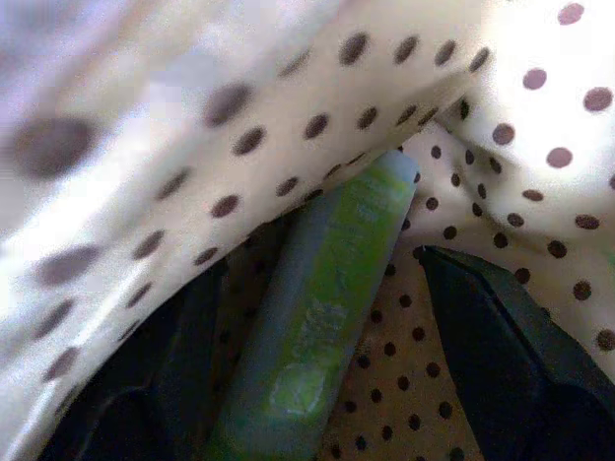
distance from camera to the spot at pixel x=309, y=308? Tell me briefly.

Maybe 9.1 cm.

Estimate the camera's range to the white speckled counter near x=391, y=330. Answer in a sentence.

I'd need a view that shows the white speckled counter, and this one doesn't.

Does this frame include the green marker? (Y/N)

Y

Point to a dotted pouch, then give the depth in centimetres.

x=505, y=140, 8.1 cm

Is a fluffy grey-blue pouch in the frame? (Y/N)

N

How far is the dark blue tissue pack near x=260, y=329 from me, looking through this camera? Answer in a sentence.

There isn't a dark blue tissue pack in this view.

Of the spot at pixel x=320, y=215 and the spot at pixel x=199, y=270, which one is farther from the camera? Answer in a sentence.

The spot at pixel x=320, y=215 is deeper.

